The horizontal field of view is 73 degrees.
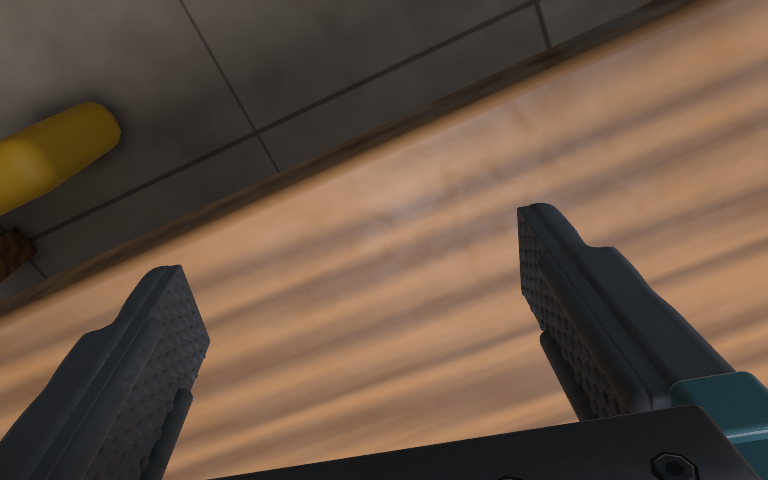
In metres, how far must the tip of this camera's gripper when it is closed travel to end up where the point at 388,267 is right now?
0.230

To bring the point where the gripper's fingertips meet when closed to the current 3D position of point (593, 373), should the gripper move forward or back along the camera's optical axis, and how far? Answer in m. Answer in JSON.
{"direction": "back", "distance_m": 0.052}

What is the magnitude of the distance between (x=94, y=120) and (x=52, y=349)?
71.7cm

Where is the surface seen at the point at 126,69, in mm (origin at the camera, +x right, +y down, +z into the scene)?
(-510, -338, 1038)

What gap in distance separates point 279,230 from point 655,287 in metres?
0.287

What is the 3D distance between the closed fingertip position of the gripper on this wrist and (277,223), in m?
0.221

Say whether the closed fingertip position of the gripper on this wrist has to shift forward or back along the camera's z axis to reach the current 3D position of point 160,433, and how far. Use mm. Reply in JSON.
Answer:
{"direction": "back", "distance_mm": 33}

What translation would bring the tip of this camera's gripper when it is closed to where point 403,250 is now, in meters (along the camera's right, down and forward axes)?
(0.022, -0.003, 0.224)

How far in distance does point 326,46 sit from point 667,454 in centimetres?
107.0

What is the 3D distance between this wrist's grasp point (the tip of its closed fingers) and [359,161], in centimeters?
20.5

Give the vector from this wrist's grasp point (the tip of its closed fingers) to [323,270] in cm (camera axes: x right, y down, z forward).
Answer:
(-3.6, 1.1, 22.8)

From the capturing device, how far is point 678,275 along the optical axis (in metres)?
0.398

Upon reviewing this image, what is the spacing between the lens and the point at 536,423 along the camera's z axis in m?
0.459

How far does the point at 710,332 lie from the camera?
1.390 ft

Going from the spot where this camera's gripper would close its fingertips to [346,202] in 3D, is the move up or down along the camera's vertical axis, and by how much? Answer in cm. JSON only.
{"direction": "up", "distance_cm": 3.6}

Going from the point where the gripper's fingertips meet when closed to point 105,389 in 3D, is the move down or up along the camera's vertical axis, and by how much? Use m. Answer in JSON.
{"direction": "down", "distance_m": 0.018}

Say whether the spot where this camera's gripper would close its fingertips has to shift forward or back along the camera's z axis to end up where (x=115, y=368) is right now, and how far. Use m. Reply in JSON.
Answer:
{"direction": "back", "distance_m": 0.045}

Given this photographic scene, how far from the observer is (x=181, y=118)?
1.085m

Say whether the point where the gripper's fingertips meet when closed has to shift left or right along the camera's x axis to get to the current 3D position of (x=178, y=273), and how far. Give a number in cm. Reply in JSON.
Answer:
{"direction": "left", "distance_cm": 4.9}

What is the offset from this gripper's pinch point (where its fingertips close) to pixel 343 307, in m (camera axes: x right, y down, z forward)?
(-0.023, 0.040, 0.243)
